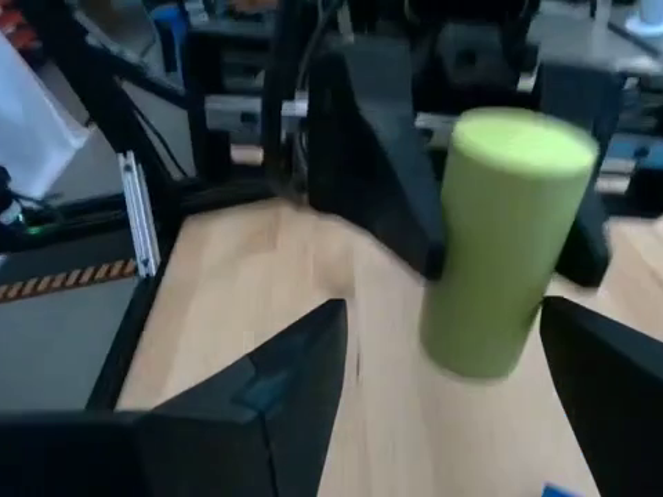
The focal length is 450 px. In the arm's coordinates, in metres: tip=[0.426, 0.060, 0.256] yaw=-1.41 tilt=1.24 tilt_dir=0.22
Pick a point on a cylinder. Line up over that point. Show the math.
Cylinder: at (500, 242)
Spot straight below the gripper: (438, 321)
Offset right in the image ≈ 0.015 m
Offset up in the image ≈ 0.002 m
Image right, in the arm's axes = (cos(yaw), sin(yaw)) = (cos(-1.41), sin(-1.41)) = (0.160, -0.987)
Image up, in the arm's axes = (-sin(yaw), cos(yaw)) = (0.987, 0.160)
Move = offset right × image right + offset up × image up = 0.015 × (0.160, -0.987) + 0.002 × (0.987, 0.160) = (0.004, -0.014) m
New position = tip + move = (0.426, 0.060) + (0.004, -0.014) = (0.430, 0.046) m
Length of the move = √(0.004² + (-0.014)²) = 0.015 m
Lined up before moving (within 0.02 m)? 0.015 < 0.02, so yes
